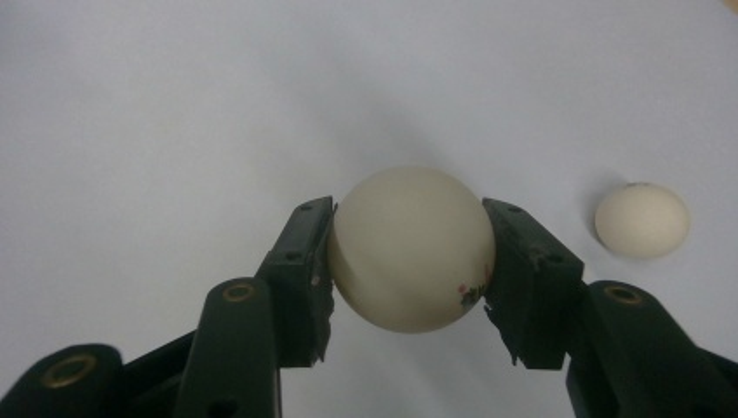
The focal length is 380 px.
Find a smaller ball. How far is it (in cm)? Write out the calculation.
Location: (641, 216)
Opposite edges: (643, 183), (643, 256)
Size in pixels = 256 - 183 = 73 px
Actual size ≈ 3.7 cm
Depth = focal length × actual size / size in pixels = 380 × 3.7 / 73 = 19.3 cm
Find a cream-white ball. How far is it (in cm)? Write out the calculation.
Location: (411, 239)
Opposite edges: (328, 249), (493, 249)
Size in pixels = 493 - 328 = 165 px
Actual size ≈ 3.3 cm
Depth = focal length × actual size / size in pixels = 380 × 3.3 / 165 = 7.6 cm
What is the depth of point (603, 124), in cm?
23.5
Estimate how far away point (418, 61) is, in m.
0.234
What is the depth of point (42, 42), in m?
0.215
